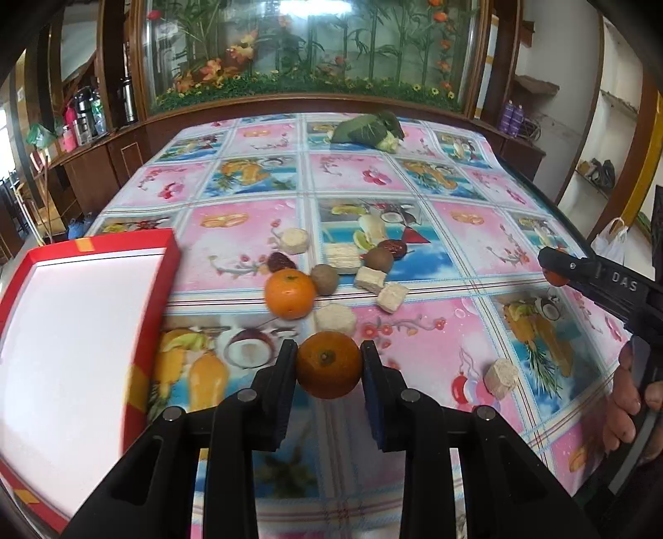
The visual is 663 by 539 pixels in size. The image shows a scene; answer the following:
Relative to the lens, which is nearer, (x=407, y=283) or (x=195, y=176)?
(x=407, y=283)

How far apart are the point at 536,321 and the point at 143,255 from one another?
0.375m

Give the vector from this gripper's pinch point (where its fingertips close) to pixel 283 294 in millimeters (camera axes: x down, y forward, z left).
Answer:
(-26, 31, 29)

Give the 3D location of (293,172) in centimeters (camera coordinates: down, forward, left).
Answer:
(-14.6, 32.1, 4.8)

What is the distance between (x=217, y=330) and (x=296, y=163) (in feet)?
0.878

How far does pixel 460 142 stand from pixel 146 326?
616 millimetres

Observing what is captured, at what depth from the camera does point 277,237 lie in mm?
235

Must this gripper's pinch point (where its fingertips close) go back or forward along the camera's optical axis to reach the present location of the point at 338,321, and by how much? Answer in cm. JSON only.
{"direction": "forward", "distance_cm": 3.0}

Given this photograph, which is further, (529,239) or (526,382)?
(529,239)

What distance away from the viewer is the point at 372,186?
298 millimetres

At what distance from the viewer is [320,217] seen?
255 mm

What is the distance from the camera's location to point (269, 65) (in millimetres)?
894

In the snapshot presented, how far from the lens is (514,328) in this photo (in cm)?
17.2

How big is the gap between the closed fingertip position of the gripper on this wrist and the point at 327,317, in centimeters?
3.4

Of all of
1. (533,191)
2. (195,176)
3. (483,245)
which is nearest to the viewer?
(483,245)

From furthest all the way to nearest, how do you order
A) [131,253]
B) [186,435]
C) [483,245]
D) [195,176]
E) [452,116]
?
[452,116]
[195,176]
[483,245]
[131,253]
[186,435]

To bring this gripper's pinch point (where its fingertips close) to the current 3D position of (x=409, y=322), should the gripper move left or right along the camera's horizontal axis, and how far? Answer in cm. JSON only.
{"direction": "right", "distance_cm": 5.9}

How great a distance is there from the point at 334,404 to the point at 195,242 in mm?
200

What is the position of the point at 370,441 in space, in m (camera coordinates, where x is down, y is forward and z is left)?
(0.093, 0.125, -0.024)

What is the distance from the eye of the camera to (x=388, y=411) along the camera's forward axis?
0.238ft

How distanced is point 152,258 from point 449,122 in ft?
4.746

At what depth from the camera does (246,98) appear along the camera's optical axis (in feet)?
3.041

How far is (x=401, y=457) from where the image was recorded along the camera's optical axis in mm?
118

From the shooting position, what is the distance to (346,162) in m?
0.342

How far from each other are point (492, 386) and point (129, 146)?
1592 mm

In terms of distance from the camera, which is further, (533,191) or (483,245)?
(533,191)

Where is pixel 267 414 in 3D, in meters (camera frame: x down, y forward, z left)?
(0.043, 0.072, 0.020)
